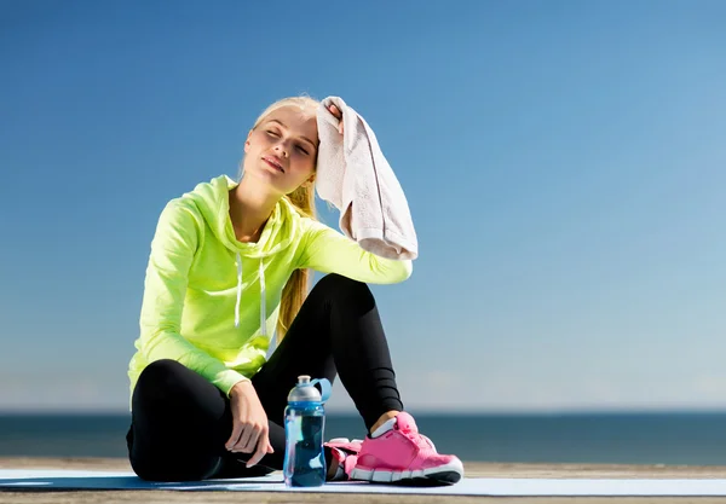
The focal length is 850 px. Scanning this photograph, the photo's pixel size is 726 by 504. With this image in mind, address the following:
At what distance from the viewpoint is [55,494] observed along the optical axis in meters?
2.10

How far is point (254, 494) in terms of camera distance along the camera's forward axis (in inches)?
81.1

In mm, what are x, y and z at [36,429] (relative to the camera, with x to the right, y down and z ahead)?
(-17099, 9327, 44531)

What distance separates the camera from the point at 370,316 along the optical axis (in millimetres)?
2561

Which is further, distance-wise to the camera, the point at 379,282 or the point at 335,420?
the point at 335,420

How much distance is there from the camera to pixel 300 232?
9.55 ft

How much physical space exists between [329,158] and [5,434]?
129 ft

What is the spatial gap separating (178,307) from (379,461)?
2.36 ft

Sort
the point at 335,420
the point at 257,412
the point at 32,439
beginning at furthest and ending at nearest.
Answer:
the point at 335,420
the point at 32,439
the point at 257,412

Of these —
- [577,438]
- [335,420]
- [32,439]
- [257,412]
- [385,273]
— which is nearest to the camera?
[257,412]

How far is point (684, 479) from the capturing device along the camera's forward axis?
9.04ft

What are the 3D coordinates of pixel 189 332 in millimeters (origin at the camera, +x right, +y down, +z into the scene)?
(-547, 256, 2678)

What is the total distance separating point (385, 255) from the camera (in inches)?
103

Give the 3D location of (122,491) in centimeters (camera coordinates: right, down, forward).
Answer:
(-61, 61, 217)

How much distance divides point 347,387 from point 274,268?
0.54m

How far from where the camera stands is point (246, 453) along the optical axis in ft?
8.14

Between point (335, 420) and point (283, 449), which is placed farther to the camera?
point (335, 420)

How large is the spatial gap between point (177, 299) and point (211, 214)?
13.6 inches

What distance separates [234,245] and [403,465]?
0.89m

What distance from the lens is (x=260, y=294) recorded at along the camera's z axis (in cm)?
283

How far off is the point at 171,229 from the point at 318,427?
74 cm

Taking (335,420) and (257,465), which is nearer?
(257,465)

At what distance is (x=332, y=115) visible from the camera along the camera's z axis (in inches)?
107
